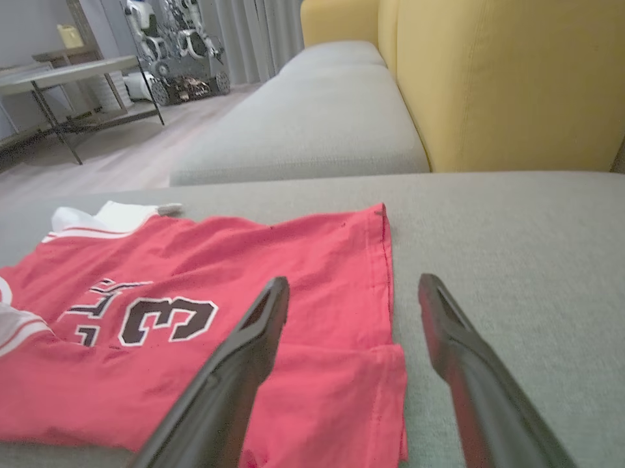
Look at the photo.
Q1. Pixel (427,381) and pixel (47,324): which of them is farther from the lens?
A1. I'd go with pixel (47,324).

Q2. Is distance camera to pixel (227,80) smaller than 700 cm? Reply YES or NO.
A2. YES

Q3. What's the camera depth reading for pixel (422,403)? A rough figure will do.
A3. Around 18 cm.

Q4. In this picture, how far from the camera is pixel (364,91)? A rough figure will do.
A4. The depth is 99 cm.

